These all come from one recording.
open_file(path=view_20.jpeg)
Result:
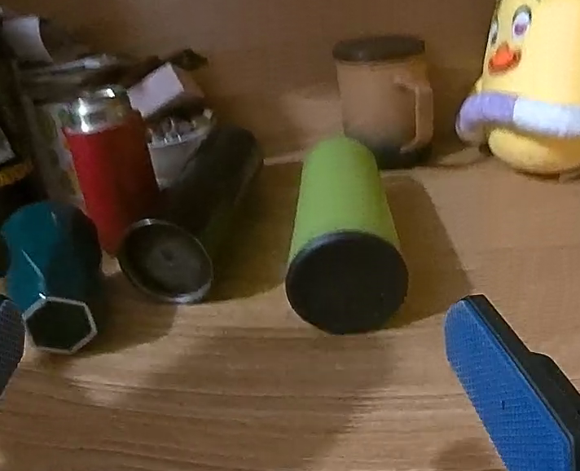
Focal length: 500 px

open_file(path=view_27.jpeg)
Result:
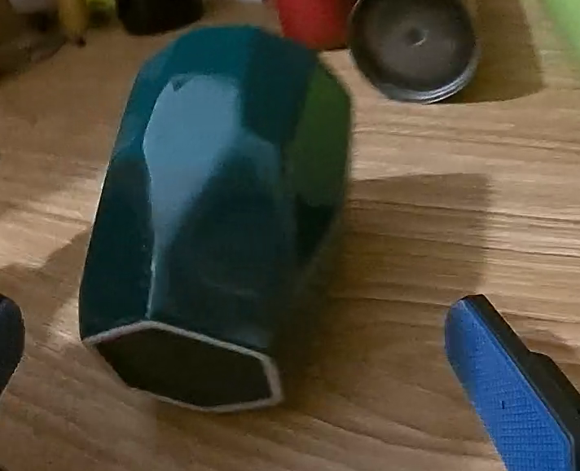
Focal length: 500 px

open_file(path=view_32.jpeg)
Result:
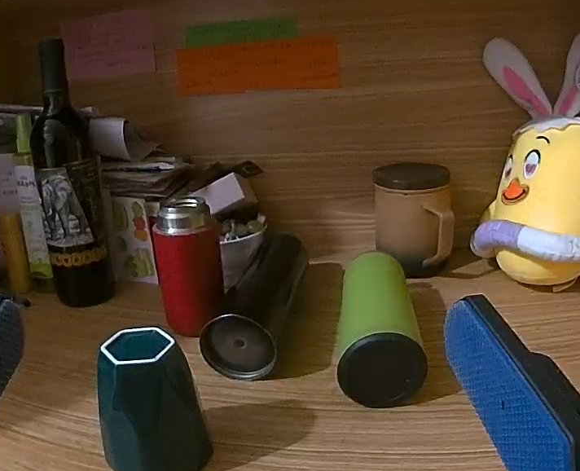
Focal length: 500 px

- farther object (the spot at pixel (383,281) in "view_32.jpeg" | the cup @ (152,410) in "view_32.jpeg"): the spot at pixel (383,281) in "view_32.jpeg"
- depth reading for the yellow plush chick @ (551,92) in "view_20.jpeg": 34 cm
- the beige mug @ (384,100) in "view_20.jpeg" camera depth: 43 cm
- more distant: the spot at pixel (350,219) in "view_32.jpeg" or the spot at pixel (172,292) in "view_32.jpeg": the spot at pixel (350,219) in "view_32.jpeg"
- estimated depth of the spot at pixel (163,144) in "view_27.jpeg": 11 cm
